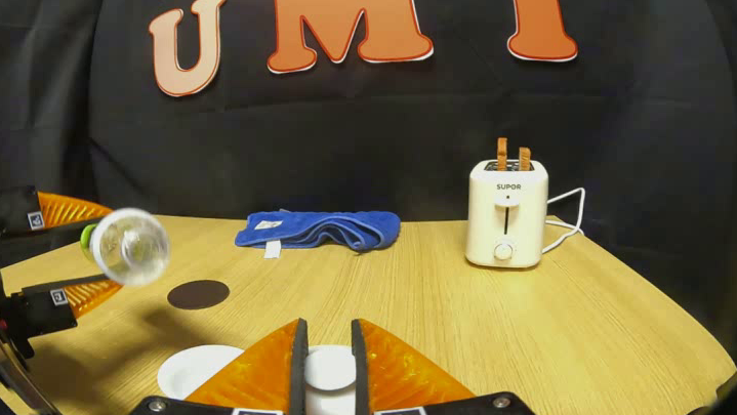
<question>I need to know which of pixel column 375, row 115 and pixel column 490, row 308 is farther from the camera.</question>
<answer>Pixel column 375, row 115.</answer>
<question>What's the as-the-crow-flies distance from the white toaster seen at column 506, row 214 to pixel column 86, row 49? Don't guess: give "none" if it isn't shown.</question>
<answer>About 50.2 inches.</answer>
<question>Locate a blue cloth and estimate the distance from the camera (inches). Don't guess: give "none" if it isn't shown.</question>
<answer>column 322, row 229, 24.2 inches</answer>
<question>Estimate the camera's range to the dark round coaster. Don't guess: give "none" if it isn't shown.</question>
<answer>About 16.4 inches.</answer>
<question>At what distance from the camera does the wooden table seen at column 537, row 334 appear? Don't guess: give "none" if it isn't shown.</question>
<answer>About 11.3 inches.</answer>
